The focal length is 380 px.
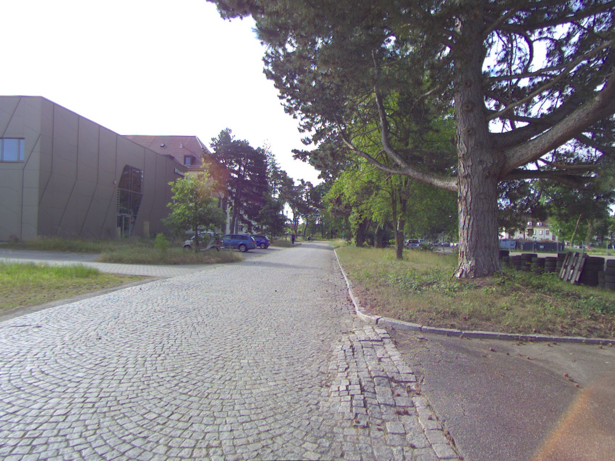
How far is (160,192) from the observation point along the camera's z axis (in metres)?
45.6

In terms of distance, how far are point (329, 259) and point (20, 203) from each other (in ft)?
71.9

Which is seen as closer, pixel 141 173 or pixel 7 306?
pixel 7 306

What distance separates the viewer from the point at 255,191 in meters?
63.7

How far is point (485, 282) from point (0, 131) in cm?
3201

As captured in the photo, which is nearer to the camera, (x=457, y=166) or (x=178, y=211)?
(x=457, y=166)

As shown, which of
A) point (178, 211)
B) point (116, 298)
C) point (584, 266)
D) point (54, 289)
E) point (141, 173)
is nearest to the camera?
point (116, 298)

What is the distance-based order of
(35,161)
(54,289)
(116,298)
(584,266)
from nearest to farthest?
(116,298), (54,289), (584,266), (35,161)

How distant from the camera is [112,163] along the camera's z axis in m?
35.3

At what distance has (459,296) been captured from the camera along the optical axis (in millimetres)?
7537

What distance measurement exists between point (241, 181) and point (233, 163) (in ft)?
31.6

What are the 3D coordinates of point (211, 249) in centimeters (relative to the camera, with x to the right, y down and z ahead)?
(-618, 119, 2427)

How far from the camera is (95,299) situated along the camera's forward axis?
7.63m

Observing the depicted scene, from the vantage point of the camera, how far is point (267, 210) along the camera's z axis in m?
53.9

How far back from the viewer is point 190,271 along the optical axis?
44.6 feet

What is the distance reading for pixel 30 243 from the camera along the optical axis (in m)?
21.7

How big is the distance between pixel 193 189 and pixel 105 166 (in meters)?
17.6

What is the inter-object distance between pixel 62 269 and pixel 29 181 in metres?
19.0

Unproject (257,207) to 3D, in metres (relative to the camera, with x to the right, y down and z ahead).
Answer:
(-8.24, -3.72, 62.53)

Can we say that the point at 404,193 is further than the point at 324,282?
Yes

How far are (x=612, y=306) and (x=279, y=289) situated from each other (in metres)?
7.15

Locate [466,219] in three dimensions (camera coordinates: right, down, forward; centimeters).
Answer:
(396, -25, 951)

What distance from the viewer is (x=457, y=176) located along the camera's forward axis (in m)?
9.76
